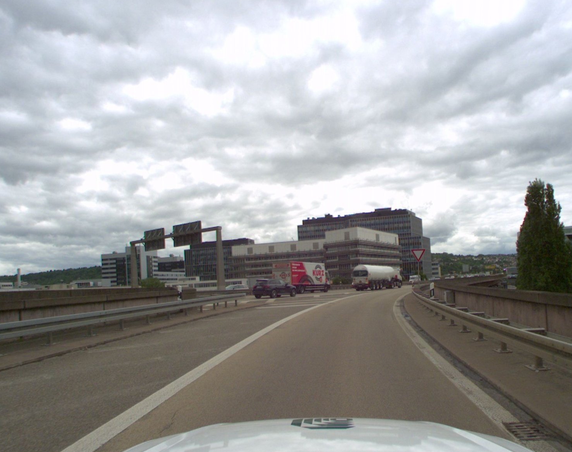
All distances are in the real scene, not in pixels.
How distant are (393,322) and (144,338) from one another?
787 cm

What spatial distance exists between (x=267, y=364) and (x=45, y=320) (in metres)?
5.09

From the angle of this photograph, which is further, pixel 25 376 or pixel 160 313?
pixel 160 313

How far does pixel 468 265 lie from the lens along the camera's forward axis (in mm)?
74029

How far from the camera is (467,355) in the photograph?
21.2 ft

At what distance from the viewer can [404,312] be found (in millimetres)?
15686

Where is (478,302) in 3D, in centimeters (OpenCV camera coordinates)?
(612, 238, 1129)

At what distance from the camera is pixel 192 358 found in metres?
7.37

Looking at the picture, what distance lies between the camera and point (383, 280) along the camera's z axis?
5183 cm

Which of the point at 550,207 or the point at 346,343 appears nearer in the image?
the point at 346,343

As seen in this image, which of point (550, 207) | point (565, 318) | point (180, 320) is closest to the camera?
point (565, 318)

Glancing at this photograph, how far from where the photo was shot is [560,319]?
6.40 meters

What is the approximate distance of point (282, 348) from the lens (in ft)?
26.3

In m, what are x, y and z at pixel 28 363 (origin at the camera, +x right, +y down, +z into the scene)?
(-4.78, 2.56, 7.18)

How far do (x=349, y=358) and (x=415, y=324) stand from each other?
18.7ft

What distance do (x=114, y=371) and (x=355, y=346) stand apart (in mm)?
4806

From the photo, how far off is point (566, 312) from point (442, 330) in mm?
3744

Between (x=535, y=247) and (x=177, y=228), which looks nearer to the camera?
(x=177, y=228)

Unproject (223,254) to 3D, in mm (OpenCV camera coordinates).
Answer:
(-6327, 3040, 39332)

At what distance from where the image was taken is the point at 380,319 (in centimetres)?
1340

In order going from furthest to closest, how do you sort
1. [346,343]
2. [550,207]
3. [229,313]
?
[550,207] > [229,313] > [346,343]

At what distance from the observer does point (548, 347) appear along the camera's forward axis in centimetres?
449

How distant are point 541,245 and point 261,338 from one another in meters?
52.5
